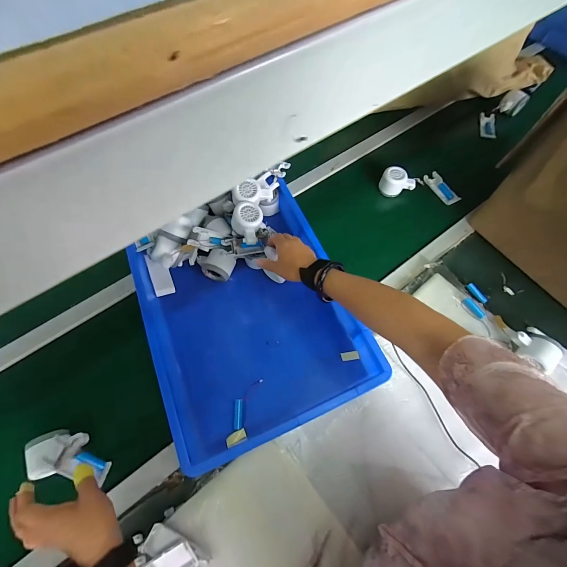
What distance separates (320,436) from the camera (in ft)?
1.69

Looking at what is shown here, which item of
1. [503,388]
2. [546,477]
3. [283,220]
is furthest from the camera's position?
[283,220]

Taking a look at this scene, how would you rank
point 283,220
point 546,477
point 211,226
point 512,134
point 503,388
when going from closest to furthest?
1. point 546,477
2. point 503,388
3. point 211,226
4. point 283,220
5. point 512,134

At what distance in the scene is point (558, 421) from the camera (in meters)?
0.21

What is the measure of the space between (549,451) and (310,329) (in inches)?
16.08

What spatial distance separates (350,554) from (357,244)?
574 millimetres

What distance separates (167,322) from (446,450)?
1.868 ft

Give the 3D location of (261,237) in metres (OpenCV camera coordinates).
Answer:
(-0.044, -0.095, 0.589)

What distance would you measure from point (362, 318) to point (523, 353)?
36.5 cm

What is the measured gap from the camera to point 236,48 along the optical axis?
7.3cm

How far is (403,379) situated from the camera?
1.803ft

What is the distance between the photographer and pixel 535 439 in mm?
212

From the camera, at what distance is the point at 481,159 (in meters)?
0.69

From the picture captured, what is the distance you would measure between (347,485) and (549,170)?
64.7 cm

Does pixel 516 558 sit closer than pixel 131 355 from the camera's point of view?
Yes

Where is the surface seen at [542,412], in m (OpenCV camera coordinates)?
(0.200, 0.099, 0.221)

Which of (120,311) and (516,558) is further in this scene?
(120,311)

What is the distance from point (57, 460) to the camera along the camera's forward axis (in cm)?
42.6

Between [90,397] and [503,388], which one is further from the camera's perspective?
[90,397]

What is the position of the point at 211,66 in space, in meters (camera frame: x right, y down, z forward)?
(-0.018, -0.055, 0.073)

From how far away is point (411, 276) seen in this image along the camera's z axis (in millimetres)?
637

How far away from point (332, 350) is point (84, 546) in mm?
435

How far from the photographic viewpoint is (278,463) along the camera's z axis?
1.639 feet
